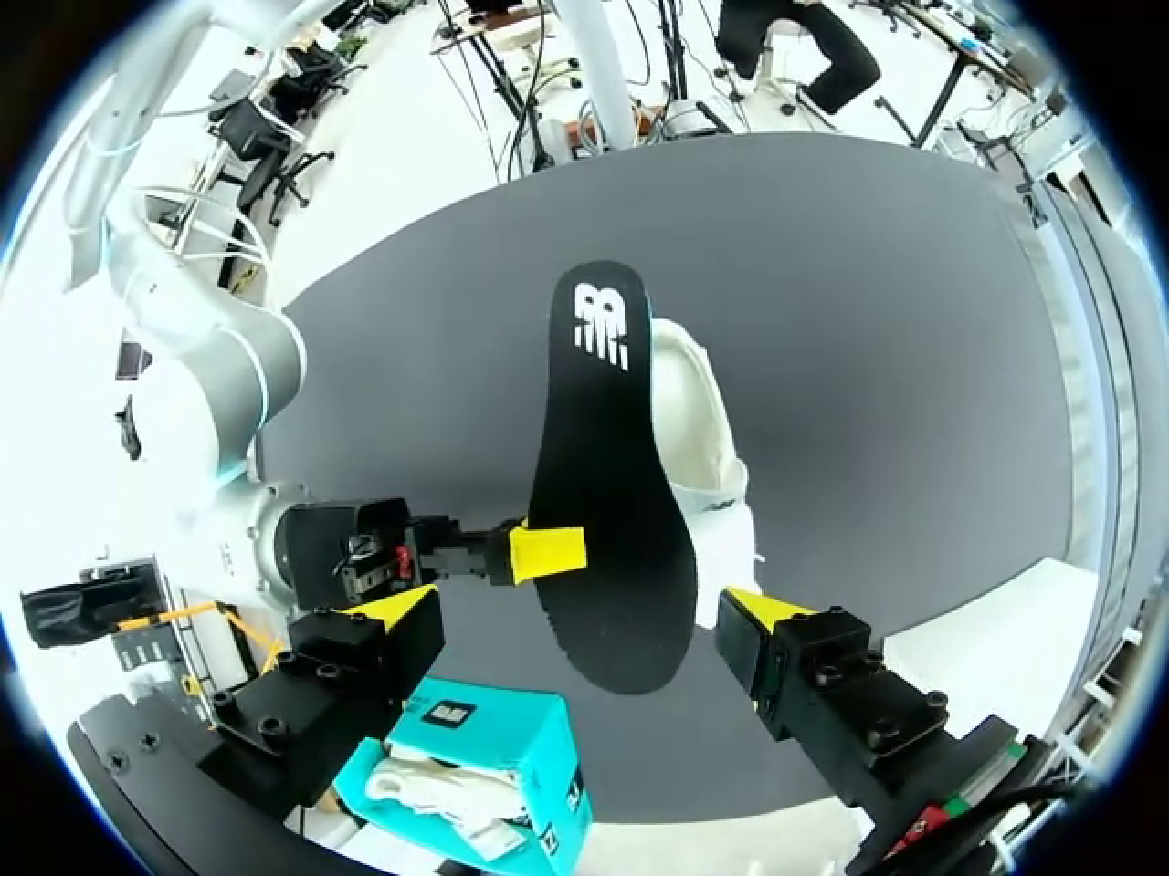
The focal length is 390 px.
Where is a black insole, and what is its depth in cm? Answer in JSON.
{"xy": [618, 612], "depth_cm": 19.5}
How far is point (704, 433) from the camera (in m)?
0.31
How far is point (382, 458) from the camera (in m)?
0.49
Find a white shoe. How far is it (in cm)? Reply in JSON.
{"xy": [704, 466], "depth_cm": 31.3}
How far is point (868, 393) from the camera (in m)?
0.34
